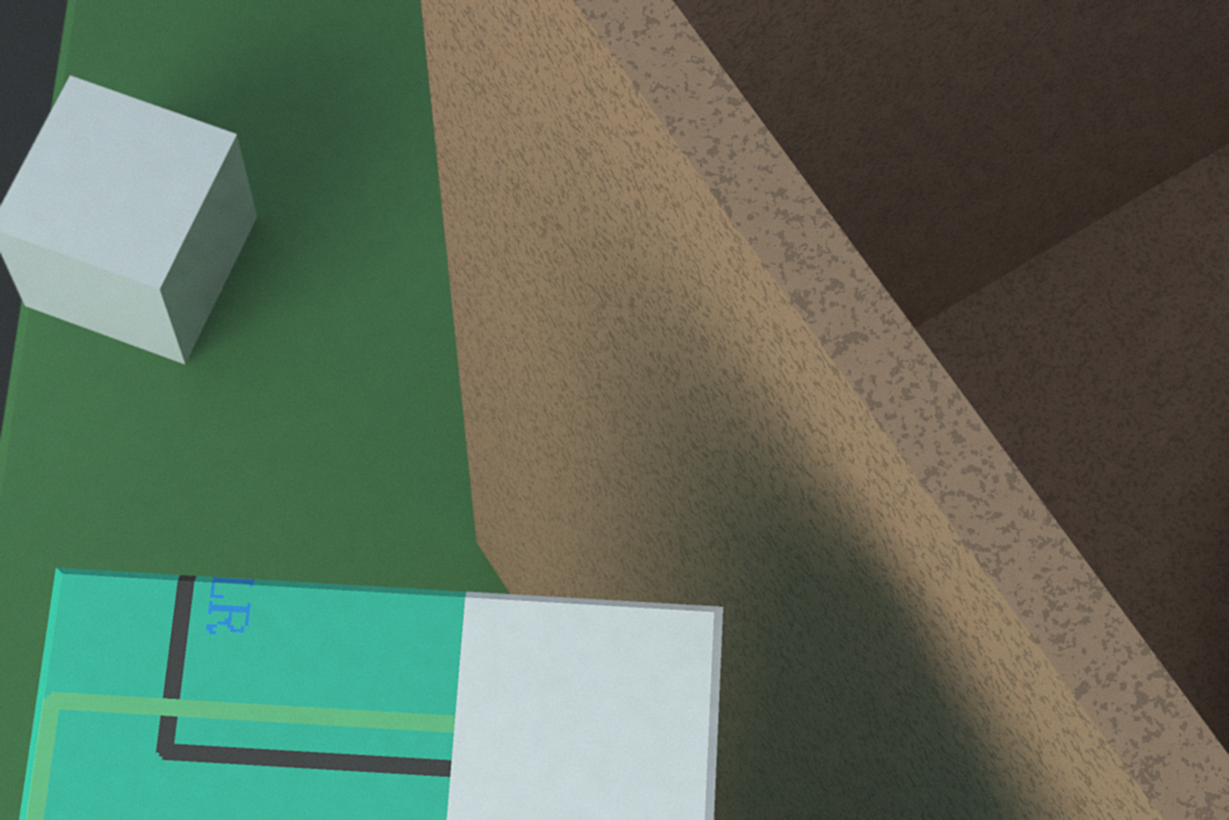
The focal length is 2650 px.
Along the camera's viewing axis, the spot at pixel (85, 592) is 23.0 centimeters out.
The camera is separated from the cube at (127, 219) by 44.1 centimeters.
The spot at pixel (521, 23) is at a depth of 25.9 centimeters.
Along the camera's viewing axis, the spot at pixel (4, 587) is 44.9 centimeters out.
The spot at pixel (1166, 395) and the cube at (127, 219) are 18.1 centimeters apart.
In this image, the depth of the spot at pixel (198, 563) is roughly 45.1 centimeters.
